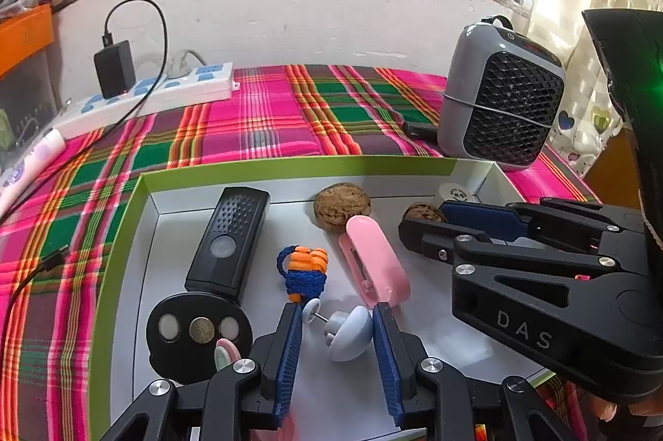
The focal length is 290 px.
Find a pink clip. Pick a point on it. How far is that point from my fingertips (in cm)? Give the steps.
Where the fingertips would meet: pixel (335, 312), depth ≈ 13.1 cm
Pink clip: pixel (378, 275), depth ≈ 12.7 cm
Forward = object depth - fingertip depth = 12.7 - 13.1 = -0.4 cm
Right of the fingertips ≈ 1.9 cm
Down from the fingertips ≈ -1.8 cm
Straight-line distance = √(forward² + right² + down²) = √((-0.4)² + 1.9² + (-1.8)²) = 2.6 cm
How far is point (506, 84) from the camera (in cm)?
16.7
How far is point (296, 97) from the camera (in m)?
0.29
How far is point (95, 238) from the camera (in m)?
0.14
